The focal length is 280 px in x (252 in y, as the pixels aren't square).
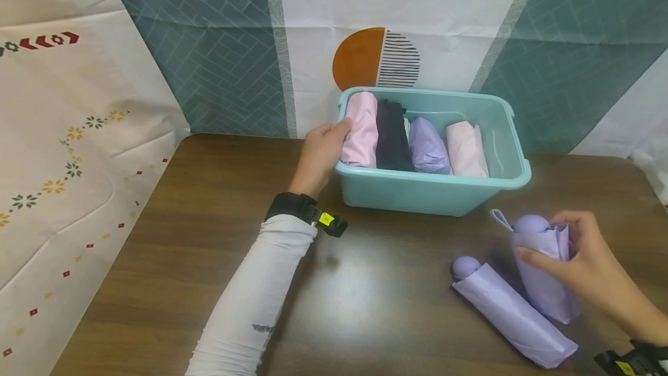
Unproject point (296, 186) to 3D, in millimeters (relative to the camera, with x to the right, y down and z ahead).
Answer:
(-48, -2, 352)

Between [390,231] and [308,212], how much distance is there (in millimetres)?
217

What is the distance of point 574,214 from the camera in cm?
36.5

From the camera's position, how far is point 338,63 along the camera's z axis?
49.7 cm

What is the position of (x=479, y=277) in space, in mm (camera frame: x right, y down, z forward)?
(218, 149, 409)

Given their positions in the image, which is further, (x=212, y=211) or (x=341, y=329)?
(x=212, y=211)

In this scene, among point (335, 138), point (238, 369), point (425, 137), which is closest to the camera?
point (238, 369)

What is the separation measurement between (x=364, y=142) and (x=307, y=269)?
9.91 inches

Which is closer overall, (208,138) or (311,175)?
(311,175)

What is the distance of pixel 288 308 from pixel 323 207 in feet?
0.680

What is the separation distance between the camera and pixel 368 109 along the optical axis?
435 millimetres

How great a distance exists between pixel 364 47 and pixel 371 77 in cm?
5.7

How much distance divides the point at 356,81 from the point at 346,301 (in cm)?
42.7

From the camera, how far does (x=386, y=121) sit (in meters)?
0.473

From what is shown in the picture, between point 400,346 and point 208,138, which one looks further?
point 208,138

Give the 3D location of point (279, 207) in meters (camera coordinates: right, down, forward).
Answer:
(-0.069, 0.027, 0.348)

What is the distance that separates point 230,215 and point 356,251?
25.5 centimetres

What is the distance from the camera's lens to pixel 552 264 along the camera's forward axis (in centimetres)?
34.6

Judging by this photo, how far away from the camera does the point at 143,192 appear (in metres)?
0.619

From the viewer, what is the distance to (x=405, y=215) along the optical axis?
0.524 metres

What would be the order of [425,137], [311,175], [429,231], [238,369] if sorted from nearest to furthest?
1. [238,369]
2. [311,175]
3. [425,137]
4. [429,231]

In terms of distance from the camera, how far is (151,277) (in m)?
0.456

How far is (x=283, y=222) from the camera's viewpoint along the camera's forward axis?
1.066 feet
